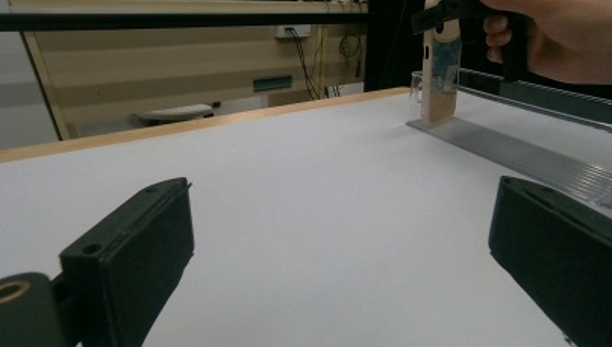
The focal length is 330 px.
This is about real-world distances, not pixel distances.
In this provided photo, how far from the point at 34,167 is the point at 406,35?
1349 millimetres

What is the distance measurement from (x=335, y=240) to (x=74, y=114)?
137.7 centimetres

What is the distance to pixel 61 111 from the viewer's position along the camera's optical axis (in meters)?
1.22

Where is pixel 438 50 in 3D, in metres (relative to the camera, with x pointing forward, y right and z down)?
(0.417, 0.169, -0.157)

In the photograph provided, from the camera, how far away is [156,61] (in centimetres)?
131.1

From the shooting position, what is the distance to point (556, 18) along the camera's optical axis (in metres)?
0.30

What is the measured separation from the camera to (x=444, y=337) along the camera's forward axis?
18.2 centimetres

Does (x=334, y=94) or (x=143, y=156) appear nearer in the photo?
(x=143, y=156)

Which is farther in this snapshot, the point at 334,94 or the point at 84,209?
the point at 334,94

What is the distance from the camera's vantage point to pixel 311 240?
9.88 inches

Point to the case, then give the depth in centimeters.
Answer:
[441,61], 42.5 centimeters

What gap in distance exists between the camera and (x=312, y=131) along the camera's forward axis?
17.68 inches

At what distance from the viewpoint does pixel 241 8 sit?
1359 millimetres

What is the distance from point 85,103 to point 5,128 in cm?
25.5

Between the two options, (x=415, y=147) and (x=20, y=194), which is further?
(x=415, y=147)

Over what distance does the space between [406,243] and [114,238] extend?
223 mm

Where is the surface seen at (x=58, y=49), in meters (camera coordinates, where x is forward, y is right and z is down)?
(1.131, -0.862, -0.433)

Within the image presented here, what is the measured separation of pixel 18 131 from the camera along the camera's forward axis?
3.771ft
